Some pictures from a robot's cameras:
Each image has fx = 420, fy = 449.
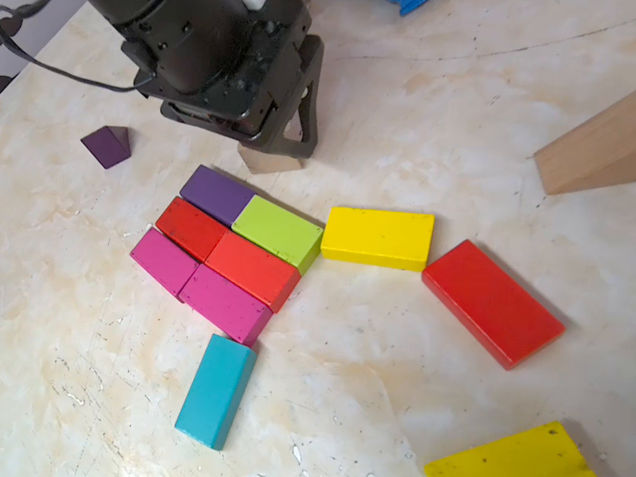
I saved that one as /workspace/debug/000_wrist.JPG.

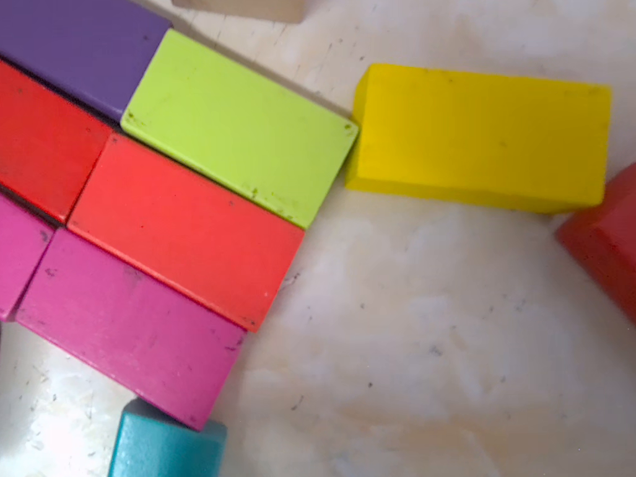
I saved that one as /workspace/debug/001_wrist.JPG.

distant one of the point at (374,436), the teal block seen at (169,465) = the point at (374,436)
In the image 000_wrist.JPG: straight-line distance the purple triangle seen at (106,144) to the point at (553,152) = 33cm
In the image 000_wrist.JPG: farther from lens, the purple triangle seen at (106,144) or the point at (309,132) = the purple triangle seen at (106,144)
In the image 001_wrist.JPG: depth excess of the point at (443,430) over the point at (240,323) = 2cm
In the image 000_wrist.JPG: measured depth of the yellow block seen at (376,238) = 28cm
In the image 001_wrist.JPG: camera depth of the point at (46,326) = 10cm
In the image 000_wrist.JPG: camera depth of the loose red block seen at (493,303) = 25cm
